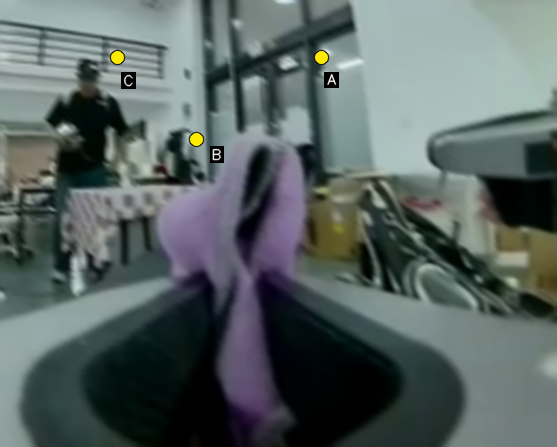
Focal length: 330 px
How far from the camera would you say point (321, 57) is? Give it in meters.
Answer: Roughly 4.02m
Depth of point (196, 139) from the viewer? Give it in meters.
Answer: Roughly 5.73m
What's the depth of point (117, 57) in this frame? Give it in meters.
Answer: Roughly 5.38m
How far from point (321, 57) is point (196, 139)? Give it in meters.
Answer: Roughly 2.83m
